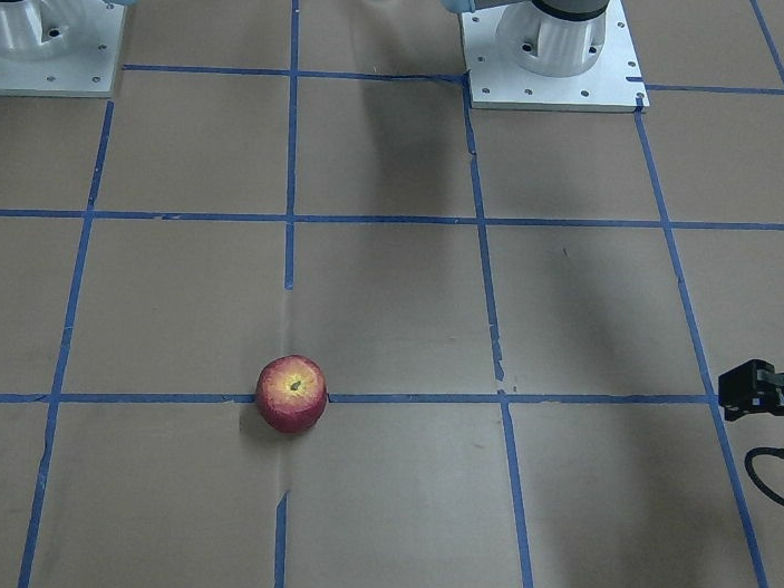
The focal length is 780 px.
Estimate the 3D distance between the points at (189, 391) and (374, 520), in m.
0.244
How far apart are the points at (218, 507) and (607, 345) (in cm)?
47.6
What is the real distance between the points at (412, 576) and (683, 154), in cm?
66.5
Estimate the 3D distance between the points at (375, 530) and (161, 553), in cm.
21.4
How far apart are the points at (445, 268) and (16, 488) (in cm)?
53.3
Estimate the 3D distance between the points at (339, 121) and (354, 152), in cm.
5.2
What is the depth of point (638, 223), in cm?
99.0
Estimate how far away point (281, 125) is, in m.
1.037
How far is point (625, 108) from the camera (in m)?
1.083
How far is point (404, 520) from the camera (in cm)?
79.5
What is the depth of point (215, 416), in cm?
83.8
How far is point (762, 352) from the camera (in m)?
0.906
